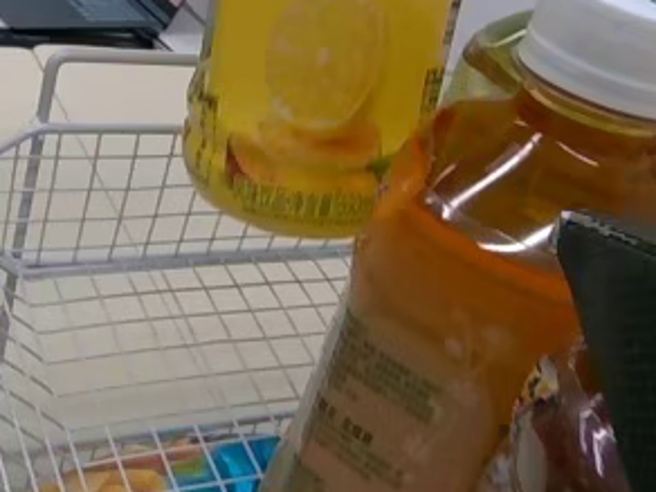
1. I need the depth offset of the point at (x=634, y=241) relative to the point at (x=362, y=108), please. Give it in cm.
-11.1 cm
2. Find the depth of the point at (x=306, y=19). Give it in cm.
19.8 cm
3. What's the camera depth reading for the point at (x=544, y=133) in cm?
18.3 cm
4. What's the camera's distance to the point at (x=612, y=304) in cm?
10.2 cm
